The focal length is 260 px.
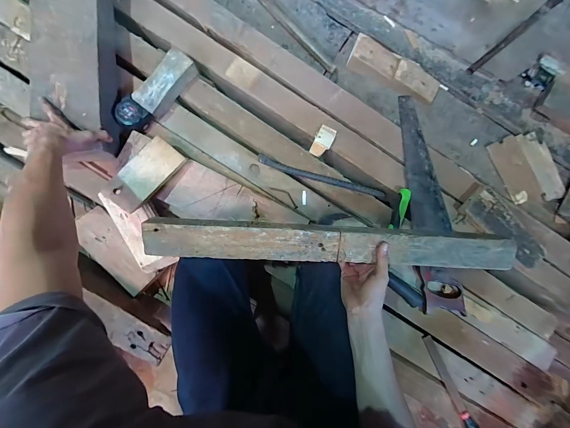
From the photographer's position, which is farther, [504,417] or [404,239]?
[504,417]

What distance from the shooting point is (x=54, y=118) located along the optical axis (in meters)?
0.526

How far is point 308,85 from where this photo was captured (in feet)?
2.221

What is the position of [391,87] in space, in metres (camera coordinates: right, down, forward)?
(0.333, -0.392, 0.803)

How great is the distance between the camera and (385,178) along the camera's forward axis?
68.7 centimetres

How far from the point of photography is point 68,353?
21.6 cm

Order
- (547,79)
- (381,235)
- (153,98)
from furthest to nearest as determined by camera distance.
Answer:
(547,79) > (153,98) > (381,235)

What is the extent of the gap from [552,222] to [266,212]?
2.856 ft

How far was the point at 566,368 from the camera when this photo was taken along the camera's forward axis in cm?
74.1

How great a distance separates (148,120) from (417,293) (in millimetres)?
775

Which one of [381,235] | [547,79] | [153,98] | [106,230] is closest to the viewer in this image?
[381,235]

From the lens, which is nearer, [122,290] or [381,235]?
[381,235]

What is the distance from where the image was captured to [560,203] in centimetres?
75.8

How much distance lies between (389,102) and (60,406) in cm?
95.2

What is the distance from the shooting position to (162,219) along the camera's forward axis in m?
0.440

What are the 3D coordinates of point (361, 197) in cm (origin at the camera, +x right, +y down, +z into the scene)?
(19.5, -4.2, 65.8)

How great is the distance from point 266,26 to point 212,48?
23.8 cm

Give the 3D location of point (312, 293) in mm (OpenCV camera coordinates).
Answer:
(55, 160, 519)

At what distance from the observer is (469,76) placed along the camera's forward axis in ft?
2.694

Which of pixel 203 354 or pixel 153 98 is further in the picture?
pixel 153 98

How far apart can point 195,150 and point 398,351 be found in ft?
2.342

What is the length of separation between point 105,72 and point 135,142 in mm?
166

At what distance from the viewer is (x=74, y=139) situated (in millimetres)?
501
